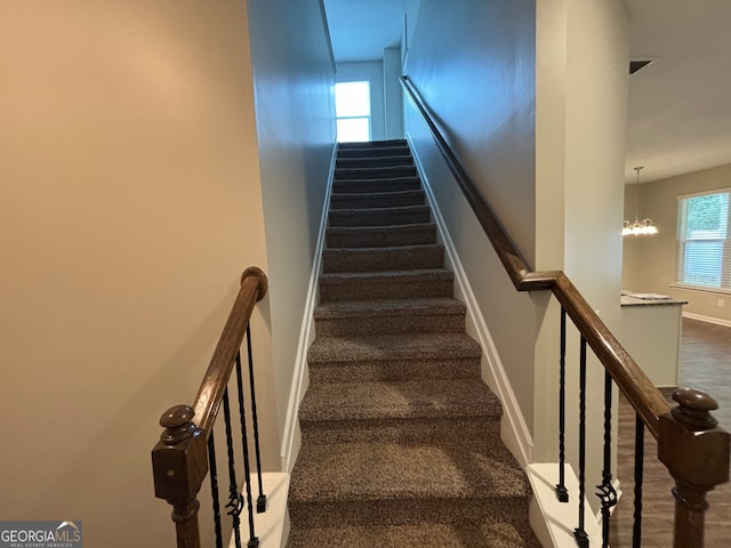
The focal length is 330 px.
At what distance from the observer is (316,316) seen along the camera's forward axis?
198cm

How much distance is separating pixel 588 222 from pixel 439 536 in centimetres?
139

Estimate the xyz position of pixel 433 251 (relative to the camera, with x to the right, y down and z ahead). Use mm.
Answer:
(500, -164, 2449)

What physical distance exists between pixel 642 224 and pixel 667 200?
5.14ft

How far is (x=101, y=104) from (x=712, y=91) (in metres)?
4.07

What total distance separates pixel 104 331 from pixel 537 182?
5.80 ft

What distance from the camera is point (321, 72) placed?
2908mm

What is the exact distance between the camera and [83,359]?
4.33 feet

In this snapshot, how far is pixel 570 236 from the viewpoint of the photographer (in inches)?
53.4

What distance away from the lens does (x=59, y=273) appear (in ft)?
4.23

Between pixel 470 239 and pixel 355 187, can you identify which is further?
pixel 355 187

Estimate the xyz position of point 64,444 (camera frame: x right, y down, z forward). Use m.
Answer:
(-1.22, 0.69, 1.35)

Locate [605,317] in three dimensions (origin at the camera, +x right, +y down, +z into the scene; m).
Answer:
(1.13, 0.21, 1.57)

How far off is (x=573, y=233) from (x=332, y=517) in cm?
148

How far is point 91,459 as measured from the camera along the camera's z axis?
4.43ft

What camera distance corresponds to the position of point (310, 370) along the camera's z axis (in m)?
1.74

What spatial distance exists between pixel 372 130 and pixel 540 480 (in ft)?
19.7

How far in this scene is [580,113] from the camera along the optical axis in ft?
4.49

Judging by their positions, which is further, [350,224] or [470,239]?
[350,224]

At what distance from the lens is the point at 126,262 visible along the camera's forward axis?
129 centimetres

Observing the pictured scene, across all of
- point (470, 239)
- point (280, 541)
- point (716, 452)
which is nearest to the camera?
point (716, 452)

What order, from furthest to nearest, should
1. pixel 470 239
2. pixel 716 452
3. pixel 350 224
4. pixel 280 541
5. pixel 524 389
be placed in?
pixel 350 224, pixel 470 239, pixel 524 389, pixel 280 541, pixel 716 452

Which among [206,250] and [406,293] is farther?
[406,293]
